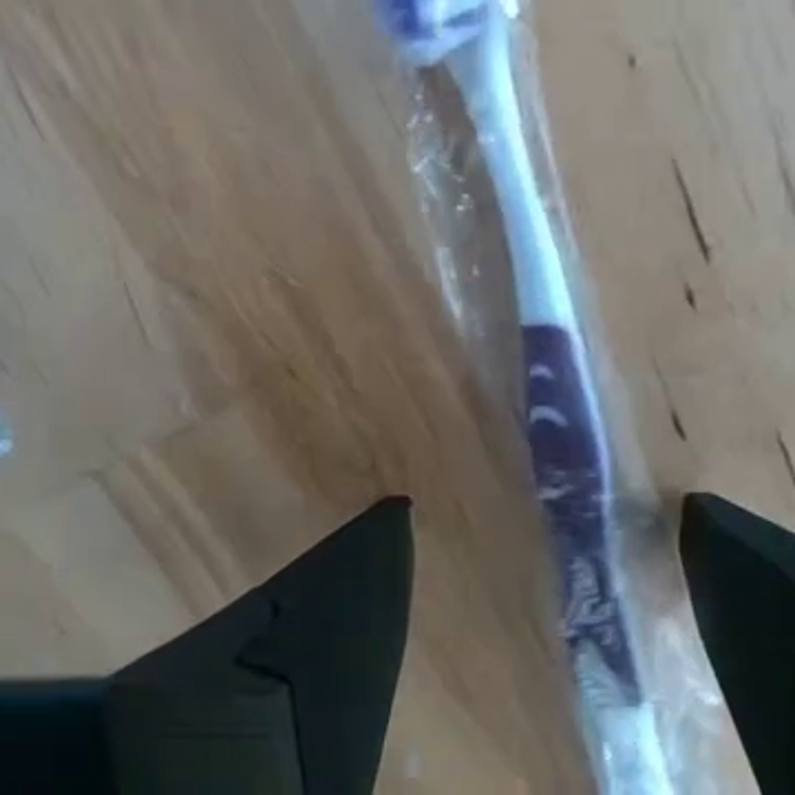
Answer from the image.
camera range to the wrapped white-and-purple toothbrush at (544, 398):
100 millimeters
the wrapped white-and-purple toothbrush at (544, 398) lateral offset from jaws:
left: 3 millimeters
tool-frame up/down offset to the wrapped white-and-purple toothbrush at (544, 398):
up: 20 millimeters
